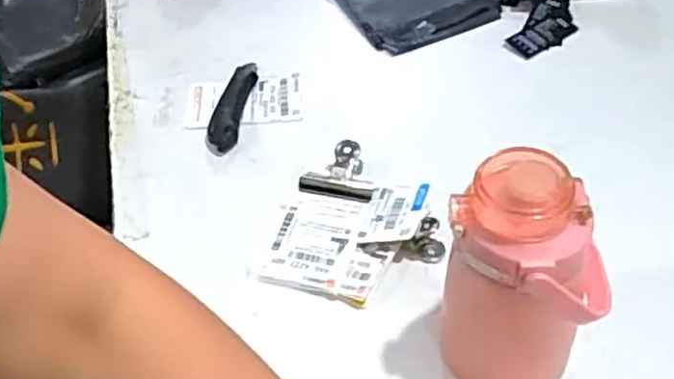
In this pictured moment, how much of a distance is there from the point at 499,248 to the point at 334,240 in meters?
0.232

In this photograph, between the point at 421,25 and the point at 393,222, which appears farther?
the point at 421,25

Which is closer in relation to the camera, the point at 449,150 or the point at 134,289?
the point at 134,289

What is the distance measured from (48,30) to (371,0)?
1.082 meters

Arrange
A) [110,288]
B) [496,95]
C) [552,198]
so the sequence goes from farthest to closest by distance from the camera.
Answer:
[496,95], [552,198], [110,288]

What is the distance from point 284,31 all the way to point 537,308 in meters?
0.549

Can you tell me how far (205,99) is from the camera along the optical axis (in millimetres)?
824

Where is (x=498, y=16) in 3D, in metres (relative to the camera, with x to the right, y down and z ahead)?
(0.202, -0.215, 0.903)

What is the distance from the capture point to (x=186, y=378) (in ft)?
1.095

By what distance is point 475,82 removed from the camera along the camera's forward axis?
0.870 m

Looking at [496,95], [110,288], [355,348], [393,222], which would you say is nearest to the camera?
[110,288]

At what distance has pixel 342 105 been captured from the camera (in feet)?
2.976

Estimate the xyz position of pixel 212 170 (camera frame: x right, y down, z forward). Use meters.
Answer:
(-0.131, -0.020, 0.767)

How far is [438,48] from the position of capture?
0.878 meters

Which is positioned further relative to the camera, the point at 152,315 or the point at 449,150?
the point at 449,150

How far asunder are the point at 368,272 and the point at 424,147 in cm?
30.3

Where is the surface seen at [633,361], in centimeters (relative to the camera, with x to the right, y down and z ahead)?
(23.5, 13.6, 58.0)

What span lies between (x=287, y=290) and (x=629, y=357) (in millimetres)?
286

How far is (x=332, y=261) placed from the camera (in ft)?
2.128

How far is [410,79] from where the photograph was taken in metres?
0.876

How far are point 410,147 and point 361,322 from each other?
1.129ft

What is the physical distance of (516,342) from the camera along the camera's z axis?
0.528 m

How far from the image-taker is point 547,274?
0.451 m
